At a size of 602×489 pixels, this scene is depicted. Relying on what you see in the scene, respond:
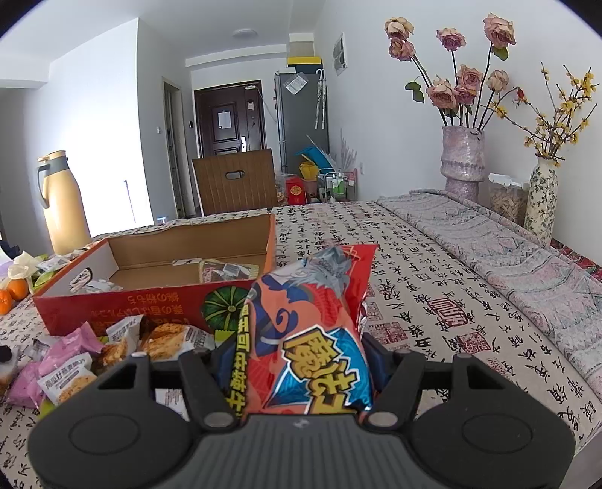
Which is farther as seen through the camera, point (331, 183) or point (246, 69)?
point (246, 69)

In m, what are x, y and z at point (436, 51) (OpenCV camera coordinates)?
(0.516, -0.845, 0.727)

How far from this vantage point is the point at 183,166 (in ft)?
11.943

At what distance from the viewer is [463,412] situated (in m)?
0.052

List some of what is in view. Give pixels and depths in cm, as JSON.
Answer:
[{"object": "jar", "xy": [506, 199], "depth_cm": 50.0}, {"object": "chair", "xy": [233, 181], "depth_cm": 125.5}]

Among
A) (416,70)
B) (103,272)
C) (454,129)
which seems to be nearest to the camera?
(103,272)

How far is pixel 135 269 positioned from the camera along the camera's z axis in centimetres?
45.4

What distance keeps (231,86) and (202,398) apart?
510.4 cm

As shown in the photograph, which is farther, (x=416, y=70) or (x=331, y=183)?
(x=331, y=183)

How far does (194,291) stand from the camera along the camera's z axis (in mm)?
244

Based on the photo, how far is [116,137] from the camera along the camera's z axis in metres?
2.179

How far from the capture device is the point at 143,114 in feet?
7.471

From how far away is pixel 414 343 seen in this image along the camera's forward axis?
0.249 m

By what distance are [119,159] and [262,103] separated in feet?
9.050

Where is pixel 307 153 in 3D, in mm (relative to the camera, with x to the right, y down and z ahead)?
(58, -1206, 2686)

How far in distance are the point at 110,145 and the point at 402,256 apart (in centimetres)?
307.2

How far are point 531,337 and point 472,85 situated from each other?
0.567 m

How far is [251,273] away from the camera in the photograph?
1.318 ft
